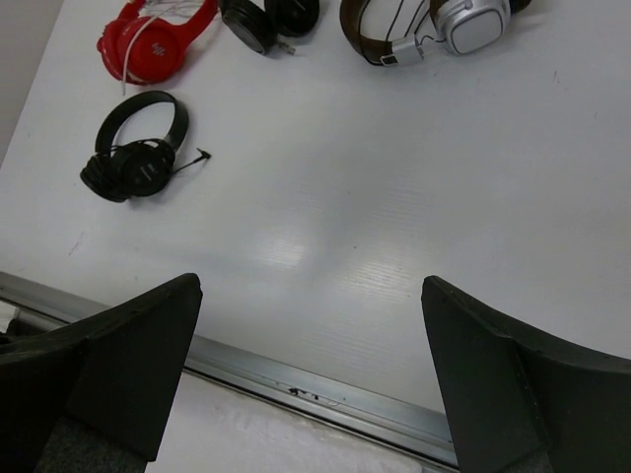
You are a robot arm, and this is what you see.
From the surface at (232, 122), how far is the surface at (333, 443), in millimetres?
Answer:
I get 401 mm.
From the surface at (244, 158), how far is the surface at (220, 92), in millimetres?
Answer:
I get 117 mm.
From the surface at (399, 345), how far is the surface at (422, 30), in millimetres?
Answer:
I get 353 mm.
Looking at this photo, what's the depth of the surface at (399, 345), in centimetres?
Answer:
It's about 37.2 cm away.
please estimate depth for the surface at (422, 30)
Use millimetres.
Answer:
Around 444 mm.
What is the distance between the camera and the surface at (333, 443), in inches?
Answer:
Approximately 14.4 in.
